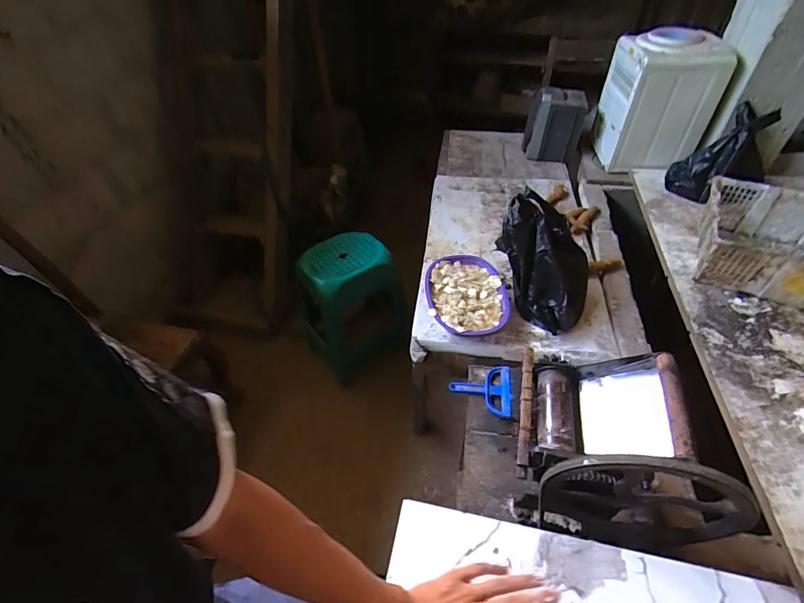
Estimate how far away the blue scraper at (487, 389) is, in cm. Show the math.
Endpoints: (449, 389), (511, 389)
Physical size ≈ 14.8 cm
Size in pixels = 511 − 449 = 62 px
Focal length ≈ 400 px
Distance = focal length × physical size / size in pixels = 400 × 14.8 / 62 = 95.5 cm
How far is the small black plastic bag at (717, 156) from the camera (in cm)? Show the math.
Endpoints: (680, 197), (781, 109)
Physical size ≈ 45.6 cm
Size in pixels = √((781 − 680)² + (197 − 109)²) = 134 px
Distance = focal length × physical size / size in pixels = 400 × 45.6 / 134 = 136.1 cm
